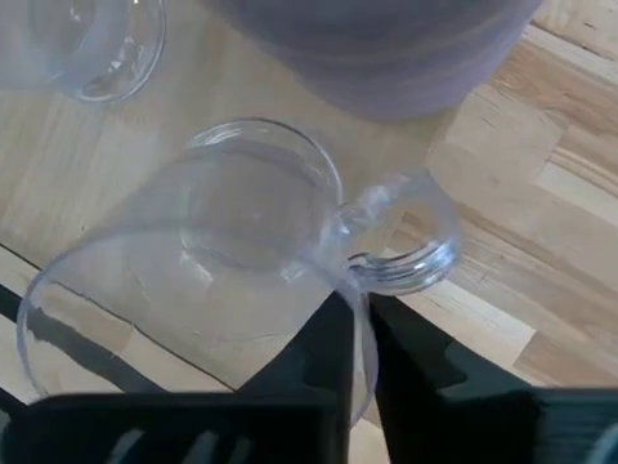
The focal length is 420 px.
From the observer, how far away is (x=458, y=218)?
294 millimetres

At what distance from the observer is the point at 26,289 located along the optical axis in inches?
7.21

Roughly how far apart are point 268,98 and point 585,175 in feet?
0.73

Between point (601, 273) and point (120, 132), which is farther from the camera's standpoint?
point (601, 273)

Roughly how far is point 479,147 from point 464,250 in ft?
0.24

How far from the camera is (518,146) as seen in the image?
0.28 m

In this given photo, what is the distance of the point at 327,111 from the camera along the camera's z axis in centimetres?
16.7

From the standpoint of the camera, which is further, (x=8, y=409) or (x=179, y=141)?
(x=8, y=409)

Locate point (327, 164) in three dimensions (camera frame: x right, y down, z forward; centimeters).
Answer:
(0.8, -2.7, 16.9)

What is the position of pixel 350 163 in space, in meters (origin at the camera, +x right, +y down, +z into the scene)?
(0.017, -0.028, 0.167)

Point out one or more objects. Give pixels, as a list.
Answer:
- glass mug [214,279]

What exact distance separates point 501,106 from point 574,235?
0.10 m

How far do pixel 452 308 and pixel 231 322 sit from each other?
0.20m

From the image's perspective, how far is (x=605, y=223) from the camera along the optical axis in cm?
27.0

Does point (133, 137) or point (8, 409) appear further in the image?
point (8, 409)

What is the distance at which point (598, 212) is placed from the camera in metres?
0.27

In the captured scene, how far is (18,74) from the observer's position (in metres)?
0.19

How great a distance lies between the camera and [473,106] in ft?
0.92
